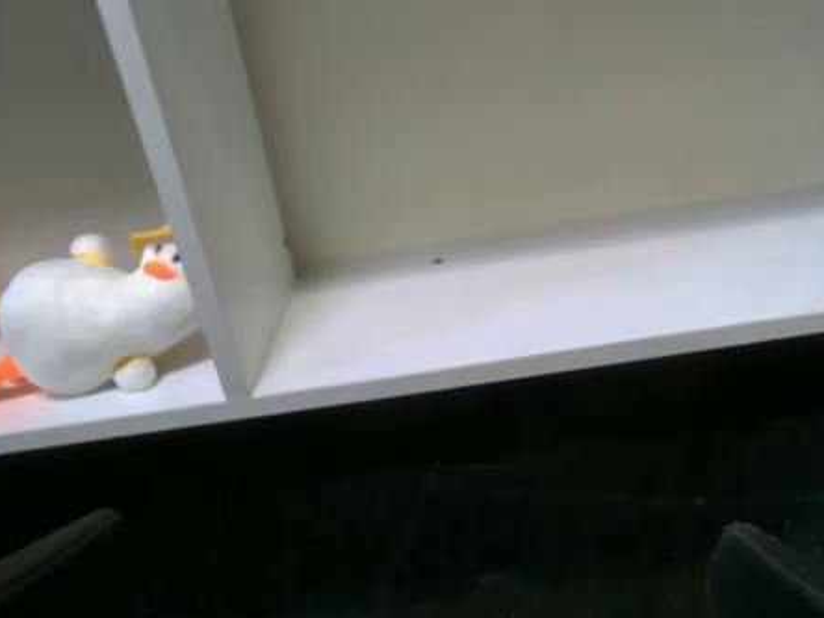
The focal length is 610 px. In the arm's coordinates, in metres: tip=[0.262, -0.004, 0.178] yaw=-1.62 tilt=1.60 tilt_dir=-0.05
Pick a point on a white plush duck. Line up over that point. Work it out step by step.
White plush duck: at (91, 320)
Spot straight below the gripper: below the image
Offset right in the image: about -0.196 m
Offset up in the image: about 0.225 m
Image right, in the arm's axes = (cos(yaw), sin(yaw)) = (cos(-1.62), sin(-1.62)) = (-0.049, -0.999)
Image up, in the arm's axes = (-sin(yaw), cos(yaw)) = (0.999, -0.049)
Move = offset right * image right + offset up * image up = -0.196 * (-0.049, -0.999) + 0.225 * (0.999, -0.049) = (0.234, 0.185) m
Goal = tip + move = (0.262, -0.004) + (0.234, 0.185) = (0.496, 0.181) m
Length of the move = sqrt(0.234^2 + 0.185^2) = 0.298 m
Lined up to begin with (within 0.02 m)? 0.298 >= 0.02, so no
